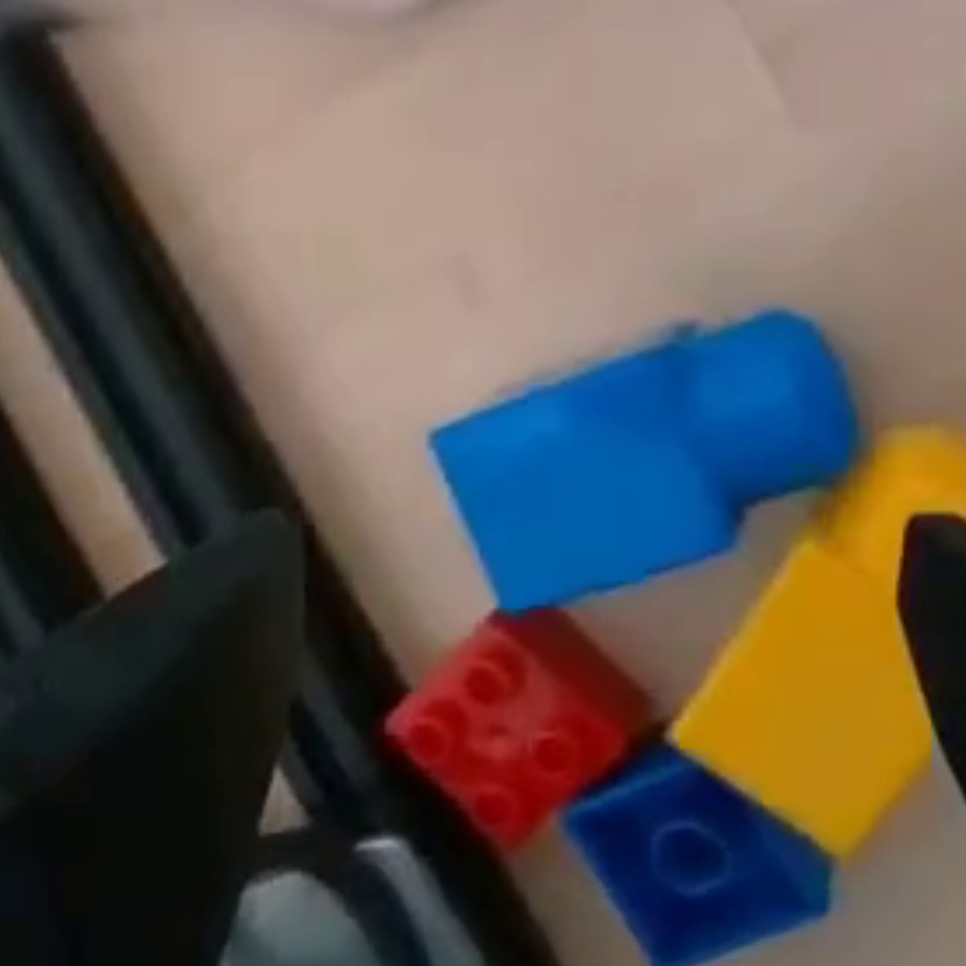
Which way across the photo must the blue bar at (631,456) be dragged so that it reaches the yellow bar at (852,659)? Answer right or left.
=> right
To place the yellow bar at (852,659) at the red cube at (509,722), which direction across the image would it travel, left or right?
=> left
right or left: where does the blue cube at (691,859) have to go to get to the red cube at (509,722)?
=> left
Which direction in the image, down or up, should the blue cube at (691,859) be moved toward the yellow bar at (852,659)?
=> up
If someone slid the blue bar at (631,456) over to the red cube at (509,722), would it travel up or down in the frame?
=> down
